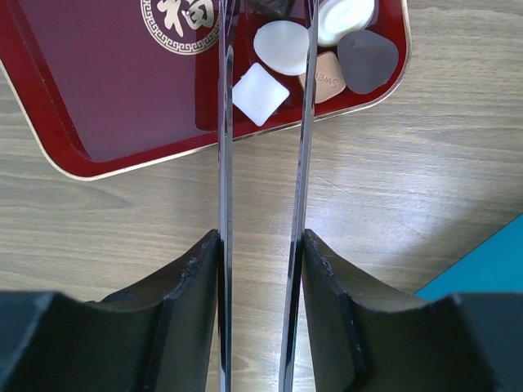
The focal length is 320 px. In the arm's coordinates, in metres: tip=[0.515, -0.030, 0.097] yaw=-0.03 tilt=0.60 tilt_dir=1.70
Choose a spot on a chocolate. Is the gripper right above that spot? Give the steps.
Chocolate: pixel (368, 56)
Where the gripper would land: (274, 189)
Offset right in the image ≈ 0.053 m
Offset up in the image ≈ 0.085 m
Image right, in the arm's axes = (cos(yaw), sin(yaw)) = (cos(-0.03), sin(-0.03)) = (1.000, -0.030)
Image up, in the arm's axes = (-sin(yaw), cos(yaw)) = (0.030, 1.000)
Move = offset right · image right + offset up · image up = 0.053 · (1.000, -0.030) + 0.085 · (0.030, 1.000) = (0.056, 0.083) m
Target = tip + move = (0.515, -0.030) + (0.056, 0.083) = (0.571, 0.053) m
Length of the move = √(0.056² + 0.083²) = 0.100 m
Lined up (within 0.02 m)? 0.100 ≥ 0.02, so no
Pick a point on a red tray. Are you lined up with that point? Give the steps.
Red tray: pixel (115, 91)
Where the gripper would land: (274, 189)
Offset right in the image ≈ -0.108 m
Offset up in the image ≈ 0.068 m
Image right, in the arm's axes = (cos(yaw), sin(yaw)) = (cos(-0.03), sin(-0.03)) = (1.000, -0.030)
Image up, in the arm's axes = (-sin(yaw), cos(yaw)) = (0.030, 1.000)
Move = offset right · image right + offset up · image up = -0.108 · (1.000, -0.030) + 0.068 · (0.030, 1.000) = (-0.106, 0.071) m
Target = tip + move = (0.515, -0.030) + (-0.106, 0.071) = (0.409, 0.041) m
Length of the move = √((-0.106)² + 0.071²) = 0.128 m
Lined up (within 0.02 m)? 0.128 ≥ 0.02, so no
